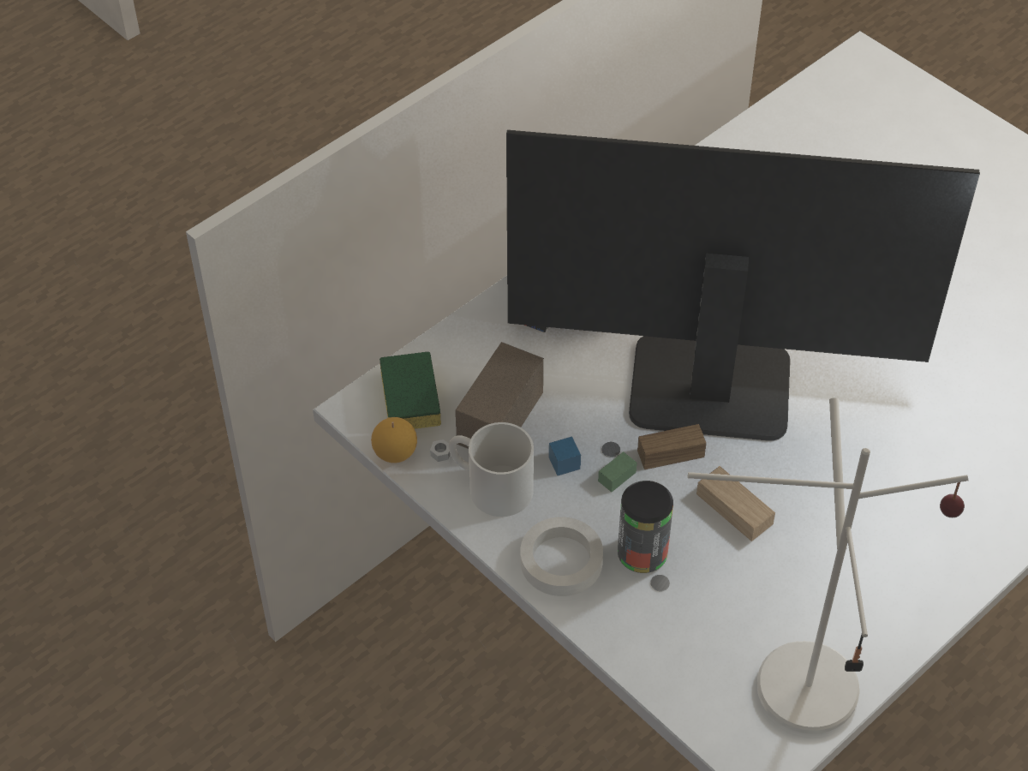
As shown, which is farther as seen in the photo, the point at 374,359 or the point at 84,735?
the point at 84,735

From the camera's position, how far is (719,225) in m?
2.304

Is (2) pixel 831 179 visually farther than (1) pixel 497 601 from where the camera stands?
No

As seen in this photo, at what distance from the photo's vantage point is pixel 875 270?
233.2cm

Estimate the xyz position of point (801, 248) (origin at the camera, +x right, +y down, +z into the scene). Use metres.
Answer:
(0.367, -0.174, 2.318)

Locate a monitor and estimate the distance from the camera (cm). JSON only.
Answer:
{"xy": [728, 264], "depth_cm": 233.1}

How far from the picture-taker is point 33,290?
152.29 inches

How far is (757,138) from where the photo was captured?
288.4cm

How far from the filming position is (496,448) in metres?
2.442

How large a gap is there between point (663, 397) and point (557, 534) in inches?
10.79

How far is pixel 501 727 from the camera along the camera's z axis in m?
3.211

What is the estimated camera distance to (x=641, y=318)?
246.0cm

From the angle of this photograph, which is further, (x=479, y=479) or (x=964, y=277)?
(x=964, y=277)

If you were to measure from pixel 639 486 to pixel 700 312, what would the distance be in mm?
257

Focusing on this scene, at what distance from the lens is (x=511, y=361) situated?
249.4cm

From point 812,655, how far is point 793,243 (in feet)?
1.709

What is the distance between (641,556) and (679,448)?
0.191 metres

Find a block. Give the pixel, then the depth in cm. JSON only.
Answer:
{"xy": [737, 505], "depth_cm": 239.9}

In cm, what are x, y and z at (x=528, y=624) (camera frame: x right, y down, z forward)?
(2.6, 44.0, 334.5)
